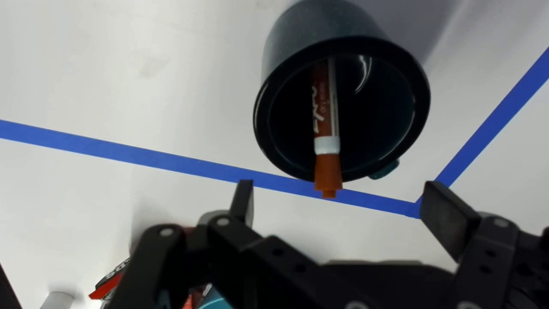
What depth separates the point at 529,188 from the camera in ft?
1.21

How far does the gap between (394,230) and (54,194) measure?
1.384ft

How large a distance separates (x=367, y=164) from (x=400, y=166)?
0.15 metres

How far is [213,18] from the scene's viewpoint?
241 millimetres

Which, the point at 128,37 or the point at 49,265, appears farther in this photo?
the point at 49,265

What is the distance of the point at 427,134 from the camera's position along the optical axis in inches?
12.43

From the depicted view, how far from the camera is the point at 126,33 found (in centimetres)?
24.6

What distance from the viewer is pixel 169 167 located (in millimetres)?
339

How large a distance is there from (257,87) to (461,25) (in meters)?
0.17

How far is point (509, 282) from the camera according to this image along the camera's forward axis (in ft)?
0.27

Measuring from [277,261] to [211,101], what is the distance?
22.3cm

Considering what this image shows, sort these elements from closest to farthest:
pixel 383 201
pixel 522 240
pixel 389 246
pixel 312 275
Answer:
pixel 312 275, pixel 522 240, pixel 383 201, pixel 389 246

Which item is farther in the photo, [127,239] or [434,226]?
[127,239]

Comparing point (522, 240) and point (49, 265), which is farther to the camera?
point (49, 265)

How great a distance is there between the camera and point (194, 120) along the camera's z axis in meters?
0.30

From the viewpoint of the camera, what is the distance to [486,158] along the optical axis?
337 millimetres

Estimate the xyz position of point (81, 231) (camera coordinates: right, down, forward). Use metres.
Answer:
(-0.252, 0.096, 0.406)

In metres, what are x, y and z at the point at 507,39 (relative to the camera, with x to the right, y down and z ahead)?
(0.186, -0.094, 0.254)

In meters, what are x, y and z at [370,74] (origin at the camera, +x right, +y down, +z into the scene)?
(0.075, -0.065, 0.252)

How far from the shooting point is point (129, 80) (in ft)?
0.89

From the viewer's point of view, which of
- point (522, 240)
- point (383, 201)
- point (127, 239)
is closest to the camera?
point (522, 240)

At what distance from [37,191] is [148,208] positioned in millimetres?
121

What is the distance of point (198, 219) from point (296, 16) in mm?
267
